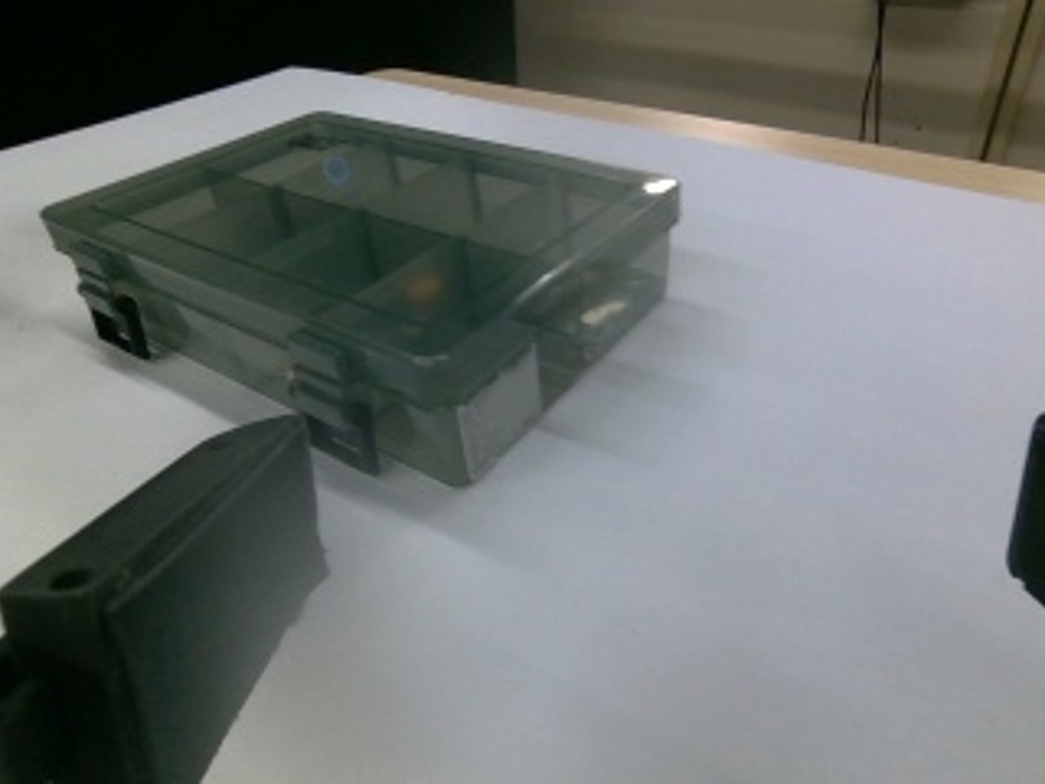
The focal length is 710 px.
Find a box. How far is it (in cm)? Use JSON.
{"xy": [403, 272], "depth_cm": 21.2}
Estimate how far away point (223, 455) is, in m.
0.076
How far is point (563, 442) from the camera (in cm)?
21.5
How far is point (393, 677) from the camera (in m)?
0.156
